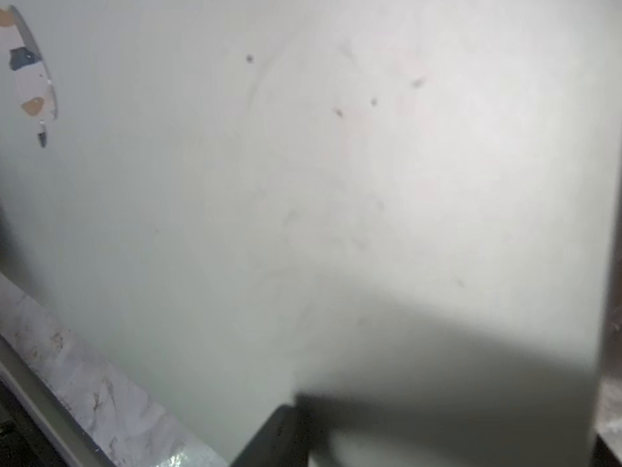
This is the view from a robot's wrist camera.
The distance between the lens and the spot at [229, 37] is 73mm.
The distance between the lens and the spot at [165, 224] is 116mm.
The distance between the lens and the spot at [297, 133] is 70mm.
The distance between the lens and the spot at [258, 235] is 89mm.
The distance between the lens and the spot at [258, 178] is 82mm.
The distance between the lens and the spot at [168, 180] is 107mm.
